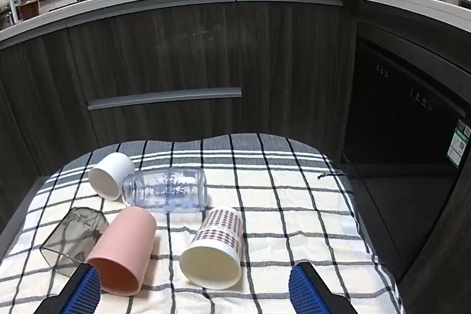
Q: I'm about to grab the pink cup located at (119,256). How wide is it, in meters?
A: Best guess: 0.066 m.
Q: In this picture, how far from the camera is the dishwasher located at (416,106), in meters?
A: Looks like 0.511 m.
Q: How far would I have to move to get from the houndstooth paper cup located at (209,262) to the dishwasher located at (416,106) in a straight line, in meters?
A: About 0.593 m, straight-line.
